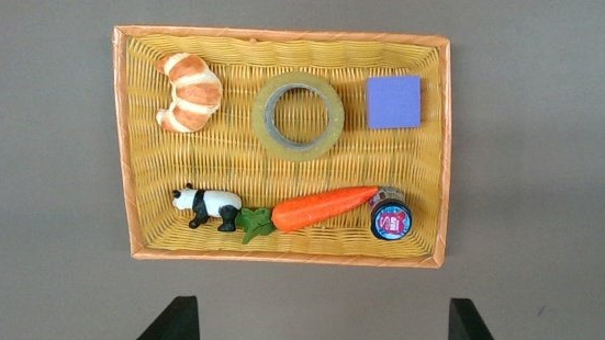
<question>With the tape as the goal, is the required motion of the orange-and-white striped croissant-shaped toy to the left or to the right in the image?</question>
<answer>Right</answer>
<question>From the orange-and-white striped croissant-shaped toy, which vertical direction in the image leads to the tape? Say up or down.</question>
<answer>Down</answer>
<question>Assuming the gripper does not move, does the basket at pixel (221, 157) need to slide leftward to line up with it?</question>
<answer>No</answer>
